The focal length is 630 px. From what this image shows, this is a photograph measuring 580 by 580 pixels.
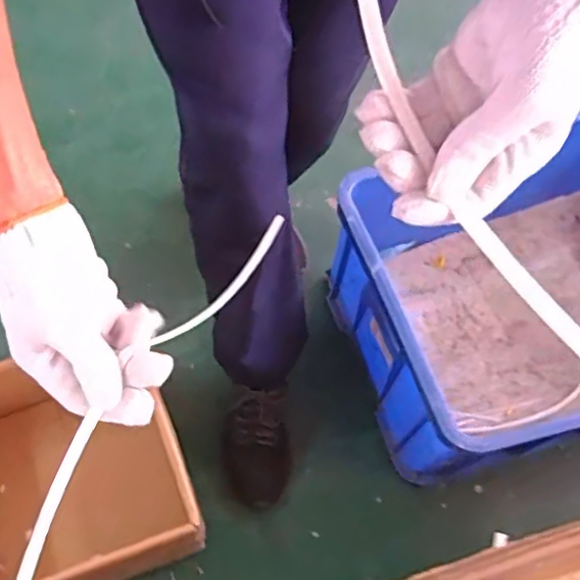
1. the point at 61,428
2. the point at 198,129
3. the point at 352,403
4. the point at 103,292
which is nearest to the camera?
the point at 103,292

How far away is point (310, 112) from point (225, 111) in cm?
14.9

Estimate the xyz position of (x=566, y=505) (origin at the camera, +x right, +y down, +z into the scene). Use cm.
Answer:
(39.6, 32.0, 95.6)

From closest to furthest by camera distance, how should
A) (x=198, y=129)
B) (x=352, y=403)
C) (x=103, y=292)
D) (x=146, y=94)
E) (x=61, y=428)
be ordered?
(x=103, y=292)
(x=198, y=129)
(x=61, y=428)
(x=352, y=403)
(x=146, y=94)

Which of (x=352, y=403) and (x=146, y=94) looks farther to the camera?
(x=146, y=94)

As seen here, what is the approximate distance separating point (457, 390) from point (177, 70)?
0.679 m

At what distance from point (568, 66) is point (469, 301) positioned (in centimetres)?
76.2

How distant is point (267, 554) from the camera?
0.903 m

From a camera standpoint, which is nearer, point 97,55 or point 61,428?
point 61,428

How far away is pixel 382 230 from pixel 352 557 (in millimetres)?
534

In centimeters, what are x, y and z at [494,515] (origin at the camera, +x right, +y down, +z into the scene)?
(30.0, 34.0, 95.9)

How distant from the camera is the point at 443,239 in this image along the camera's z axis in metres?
1.160

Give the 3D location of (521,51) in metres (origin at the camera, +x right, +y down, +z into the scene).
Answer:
(0.115, -0.119, 0.369)

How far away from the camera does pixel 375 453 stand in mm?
993

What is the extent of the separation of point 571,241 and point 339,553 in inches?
26.88

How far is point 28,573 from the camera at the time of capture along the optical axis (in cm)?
35.6

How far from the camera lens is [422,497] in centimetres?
96.5

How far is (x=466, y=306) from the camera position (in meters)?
1.102

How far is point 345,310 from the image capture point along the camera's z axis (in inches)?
41.18

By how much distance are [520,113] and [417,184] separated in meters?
0.062

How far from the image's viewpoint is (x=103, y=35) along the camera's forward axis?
4.496 feet

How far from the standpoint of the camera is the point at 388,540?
92.3 cm
